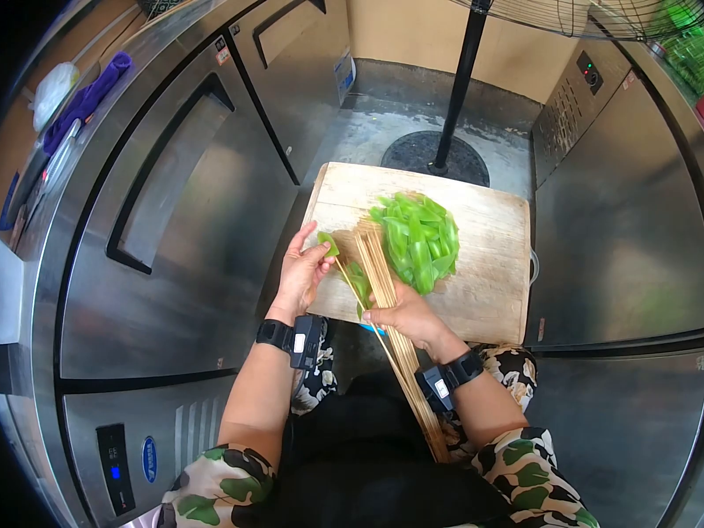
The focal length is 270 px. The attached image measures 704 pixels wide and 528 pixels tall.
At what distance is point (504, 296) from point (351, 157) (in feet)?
2.679

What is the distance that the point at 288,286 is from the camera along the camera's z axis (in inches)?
14.89

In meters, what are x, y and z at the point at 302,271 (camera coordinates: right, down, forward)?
(-0.071, 0.011, 0.388)

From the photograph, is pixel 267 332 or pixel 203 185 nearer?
pixel 267 332

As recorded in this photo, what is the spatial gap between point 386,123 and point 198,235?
979mm

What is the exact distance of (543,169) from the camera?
78.3 centimetres

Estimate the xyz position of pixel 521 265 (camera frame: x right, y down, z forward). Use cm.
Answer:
(35.5, 0.0, 49.2)

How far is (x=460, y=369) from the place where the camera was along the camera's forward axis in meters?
0.312

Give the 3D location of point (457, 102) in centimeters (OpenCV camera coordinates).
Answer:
(27.9, -45.6, 61.9)

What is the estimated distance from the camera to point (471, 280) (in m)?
0.492

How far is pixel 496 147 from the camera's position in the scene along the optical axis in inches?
40.95

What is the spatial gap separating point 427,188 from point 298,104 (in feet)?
1.378

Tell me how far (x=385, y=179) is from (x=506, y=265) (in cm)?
32.1

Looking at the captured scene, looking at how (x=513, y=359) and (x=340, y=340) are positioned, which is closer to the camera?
(x=513, y=359)

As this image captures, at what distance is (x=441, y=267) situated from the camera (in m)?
0.481

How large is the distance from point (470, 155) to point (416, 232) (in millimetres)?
724

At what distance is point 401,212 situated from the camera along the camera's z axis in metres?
0.515

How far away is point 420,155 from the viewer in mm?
969

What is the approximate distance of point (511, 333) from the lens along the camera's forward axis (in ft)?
1.496

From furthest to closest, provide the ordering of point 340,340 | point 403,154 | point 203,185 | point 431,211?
point 403,154
point 340,340
point 431,211
point 203,185

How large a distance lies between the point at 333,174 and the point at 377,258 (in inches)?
11.03

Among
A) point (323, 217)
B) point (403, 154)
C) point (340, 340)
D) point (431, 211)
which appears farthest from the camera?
point (403, 154)
